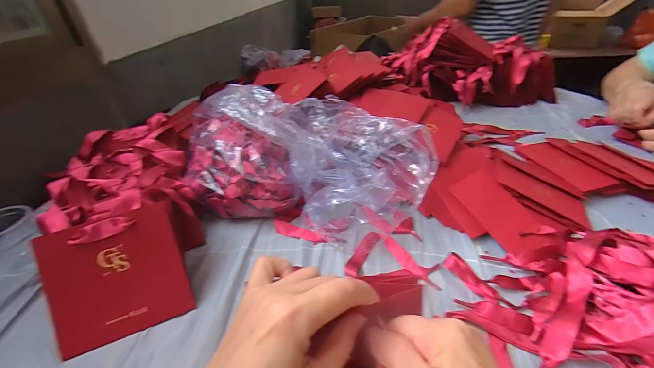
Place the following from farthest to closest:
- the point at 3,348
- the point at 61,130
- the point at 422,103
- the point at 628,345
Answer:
1. the point at 61,130
2. the point at 422,103
3. the point at 3,348
4. the point at 628,345

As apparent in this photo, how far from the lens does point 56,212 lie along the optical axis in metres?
0.336

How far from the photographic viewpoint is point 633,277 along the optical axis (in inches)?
11.57

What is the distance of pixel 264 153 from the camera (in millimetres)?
483

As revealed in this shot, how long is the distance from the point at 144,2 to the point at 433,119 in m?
1.124

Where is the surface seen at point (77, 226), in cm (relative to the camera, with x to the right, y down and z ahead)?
(-28.3, 4.8, 32.1)

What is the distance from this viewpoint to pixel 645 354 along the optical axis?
0.264 m

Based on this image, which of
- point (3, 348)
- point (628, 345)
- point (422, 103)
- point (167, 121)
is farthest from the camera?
point (422, 103)

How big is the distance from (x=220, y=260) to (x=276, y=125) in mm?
213

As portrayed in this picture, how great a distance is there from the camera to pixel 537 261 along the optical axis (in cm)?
36.0

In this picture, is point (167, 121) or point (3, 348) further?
point (167, 121)

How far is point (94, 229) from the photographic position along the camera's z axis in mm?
326

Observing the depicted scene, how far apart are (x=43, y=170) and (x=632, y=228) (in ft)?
3.976

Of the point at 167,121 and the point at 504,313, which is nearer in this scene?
the point at 504,313

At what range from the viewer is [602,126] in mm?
656

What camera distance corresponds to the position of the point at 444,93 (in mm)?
862

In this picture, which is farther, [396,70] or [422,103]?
[396,70]

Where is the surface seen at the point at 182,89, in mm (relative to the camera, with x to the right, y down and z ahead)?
(-646, -424, 1273)

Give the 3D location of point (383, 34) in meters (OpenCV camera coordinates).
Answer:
(0.267, -0.713, 1.350)

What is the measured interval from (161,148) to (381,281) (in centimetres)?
47.7

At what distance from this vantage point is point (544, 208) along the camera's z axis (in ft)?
1.341

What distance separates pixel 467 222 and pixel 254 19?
182.3 centimetres

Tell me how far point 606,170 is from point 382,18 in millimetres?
1663
